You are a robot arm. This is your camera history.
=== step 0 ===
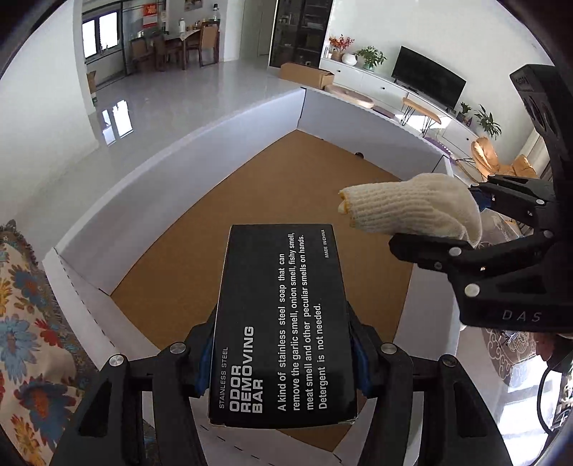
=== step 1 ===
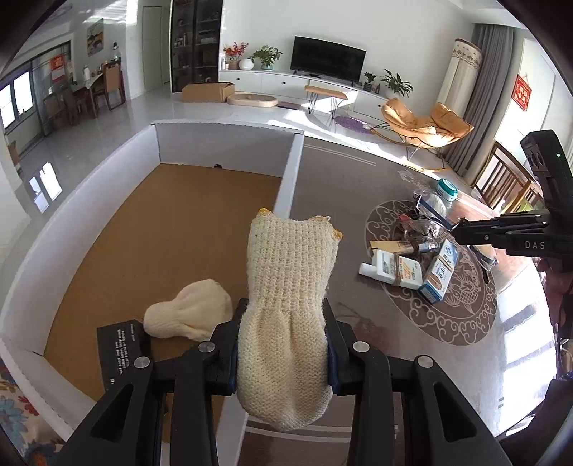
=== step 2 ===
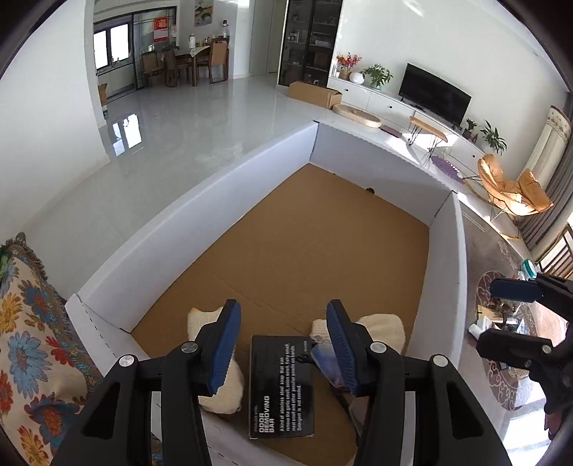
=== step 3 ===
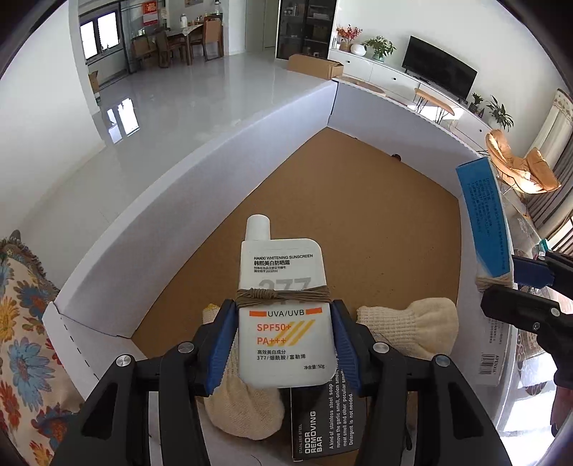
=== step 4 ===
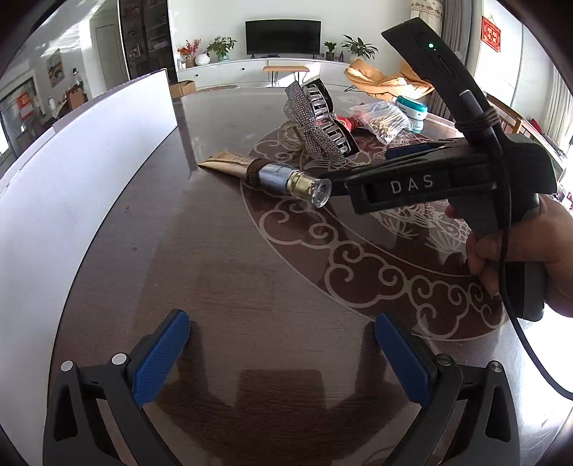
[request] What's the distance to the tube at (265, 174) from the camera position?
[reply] 16.2 cm
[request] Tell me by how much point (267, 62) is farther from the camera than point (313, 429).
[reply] 200.1 cm
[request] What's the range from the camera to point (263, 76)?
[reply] 224.2 cm
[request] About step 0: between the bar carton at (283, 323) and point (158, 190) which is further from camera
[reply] Point (158, 190)
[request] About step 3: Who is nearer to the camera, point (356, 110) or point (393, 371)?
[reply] Point (393, 371)
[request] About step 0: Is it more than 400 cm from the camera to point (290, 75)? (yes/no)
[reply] No
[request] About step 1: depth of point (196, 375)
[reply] 6.1 cm
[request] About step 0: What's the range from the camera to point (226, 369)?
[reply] 8.0 cm
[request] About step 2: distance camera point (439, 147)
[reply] 214.8 cm
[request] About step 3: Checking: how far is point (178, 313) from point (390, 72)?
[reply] 327.0 cm
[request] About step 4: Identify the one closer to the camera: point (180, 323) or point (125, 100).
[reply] Point (180, 323)
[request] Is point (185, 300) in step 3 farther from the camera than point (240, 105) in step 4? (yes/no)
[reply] No
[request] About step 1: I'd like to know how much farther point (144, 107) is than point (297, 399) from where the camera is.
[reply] 229.1 cm
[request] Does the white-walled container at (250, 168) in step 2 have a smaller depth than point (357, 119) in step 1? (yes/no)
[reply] Yes
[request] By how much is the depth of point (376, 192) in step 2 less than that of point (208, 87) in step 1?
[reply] 177.7 cm
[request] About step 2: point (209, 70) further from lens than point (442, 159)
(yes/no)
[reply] Yes
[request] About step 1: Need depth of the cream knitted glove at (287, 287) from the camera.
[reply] 10.2 cm
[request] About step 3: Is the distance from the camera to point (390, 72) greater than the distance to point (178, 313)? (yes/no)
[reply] Yes
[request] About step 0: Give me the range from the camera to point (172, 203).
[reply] 27.0 cm
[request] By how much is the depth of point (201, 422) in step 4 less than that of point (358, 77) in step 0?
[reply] 216.8 cm
